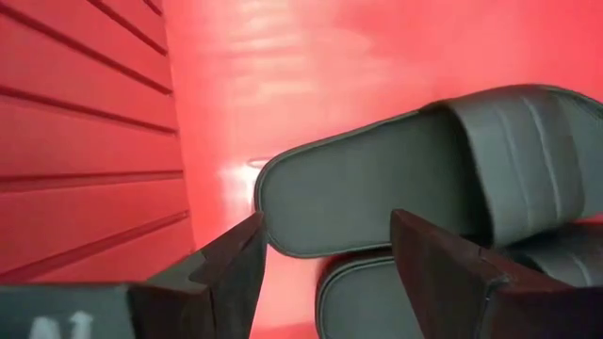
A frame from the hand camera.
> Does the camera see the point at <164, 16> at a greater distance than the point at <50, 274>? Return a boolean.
true
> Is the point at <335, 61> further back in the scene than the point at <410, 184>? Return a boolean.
true
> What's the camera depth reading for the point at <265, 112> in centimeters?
24 centimetres
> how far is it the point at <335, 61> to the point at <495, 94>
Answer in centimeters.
11 centimetres
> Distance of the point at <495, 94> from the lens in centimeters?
18 centimetres
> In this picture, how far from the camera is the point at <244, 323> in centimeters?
8 centimetres
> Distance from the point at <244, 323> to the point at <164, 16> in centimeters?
25 centimetres
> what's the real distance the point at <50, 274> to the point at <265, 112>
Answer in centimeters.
17 centimetres
